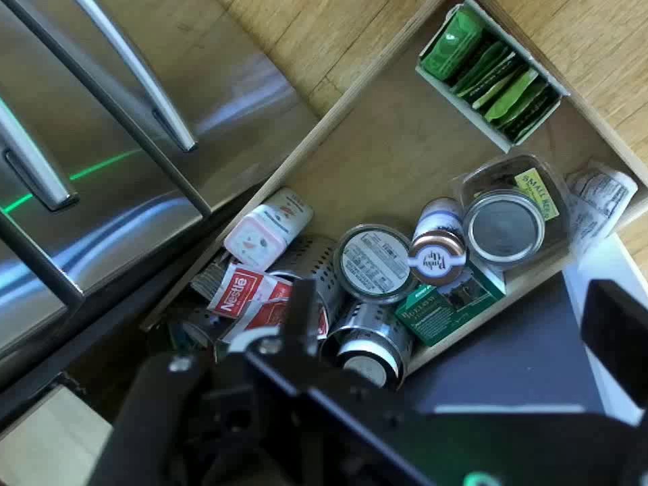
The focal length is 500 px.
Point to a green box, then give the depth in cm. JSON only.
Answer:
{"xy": [448, 306], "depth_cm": 63.3}

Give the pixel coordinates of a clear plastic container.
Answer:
(498, 175)

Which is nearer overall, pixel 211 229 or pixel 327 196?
pixel 327 196

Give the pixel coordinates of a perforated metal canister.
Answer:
(323, 270)

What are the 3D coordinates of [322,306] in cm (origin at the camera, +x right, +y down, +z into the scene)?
(-0.2, 8.2, 64.4)

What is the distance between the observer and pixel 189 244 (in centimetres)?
75.5

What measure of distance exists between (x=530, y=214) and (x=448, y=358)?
0.246 m

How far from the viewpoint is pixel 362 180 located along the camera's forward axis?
69.6 centimetres

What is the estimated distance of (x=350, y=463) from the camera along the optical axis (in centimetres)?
8.9

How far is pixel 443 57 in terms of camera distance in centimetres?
49.9

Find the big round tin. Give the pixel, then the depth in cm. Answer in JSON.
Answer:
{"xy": [376, 263], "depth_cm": 66.1}

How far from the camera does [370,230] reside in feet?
2.113

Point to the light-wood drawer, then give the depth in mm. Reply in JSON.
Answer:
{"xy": [357, 162], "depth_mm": 688}

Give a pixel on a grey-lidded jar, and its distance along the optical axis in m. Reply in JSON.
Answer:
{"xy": [505, 226], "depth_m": 0.535}

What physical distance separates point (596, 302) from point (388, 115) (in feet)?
1.759

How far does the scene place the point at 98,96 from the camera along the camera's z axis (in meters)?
0.663

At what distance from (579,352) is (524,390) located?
2.66 inches

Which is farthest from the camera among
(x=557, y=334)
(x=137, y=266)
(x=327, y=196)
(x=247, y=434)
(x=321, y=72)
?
(x=321, y=72)

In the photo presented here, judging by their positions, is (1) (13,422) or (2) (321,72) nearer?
(1) (13,422)

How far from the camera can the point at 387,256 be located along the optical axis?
65.4 cm

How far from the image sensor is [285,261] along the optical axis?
0.658m

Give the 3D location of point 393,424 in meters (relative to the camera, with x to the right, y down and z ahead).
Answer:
(0.012, 0.031, 0.083)

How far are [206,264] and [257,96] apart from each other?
1.543 ft
